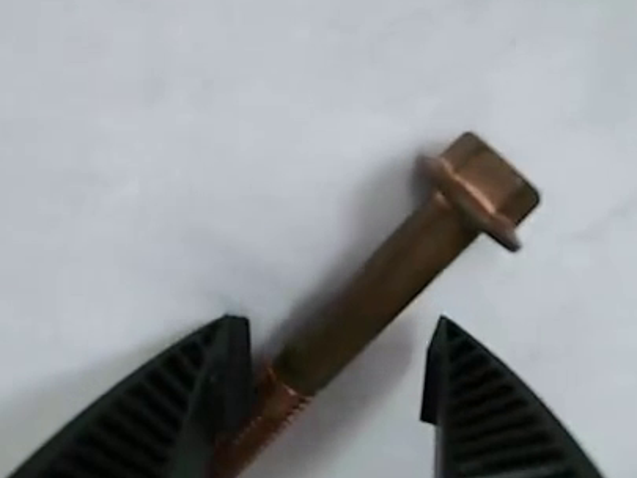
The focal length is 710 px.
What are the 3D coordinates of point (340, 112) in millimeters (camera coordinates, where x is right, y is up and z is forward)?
(3, 18, 103)

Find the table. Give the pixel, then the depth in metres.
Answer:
(22, 104), 0.091 metres

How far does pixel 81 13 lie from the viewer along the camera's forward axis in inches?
3.48

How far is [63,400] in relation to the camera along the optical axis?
0.366 ft

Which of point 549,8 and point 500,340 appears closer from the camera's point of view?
point 549,8

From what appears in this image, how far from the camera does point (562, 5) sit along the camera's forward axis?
107mm

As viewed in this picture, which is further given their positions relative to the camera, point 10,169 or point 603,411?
point 603,411

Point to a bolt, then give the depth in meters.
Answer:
(393,279), 0.113 meters

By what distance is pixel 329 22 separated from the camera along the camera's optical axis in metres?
0.10

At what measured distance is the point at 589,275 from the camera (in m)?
0.13

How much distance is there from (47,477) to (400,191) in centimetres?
6.4

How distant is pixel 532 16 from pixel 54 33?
67 mm

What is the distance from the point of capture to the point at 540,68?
11.0 centimetres

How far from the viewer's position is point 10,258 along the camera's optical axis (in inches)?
3.92

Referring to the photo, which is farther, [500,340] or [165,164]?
[500,340]

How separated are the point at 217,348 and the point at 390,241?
0.03 meters

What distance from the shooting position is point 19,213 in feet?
0.32

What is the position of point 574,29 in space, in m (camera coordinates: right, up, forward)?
(0.038, 0.032, 0.109)

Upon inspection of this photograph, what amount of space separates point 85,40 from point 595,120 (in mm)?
79
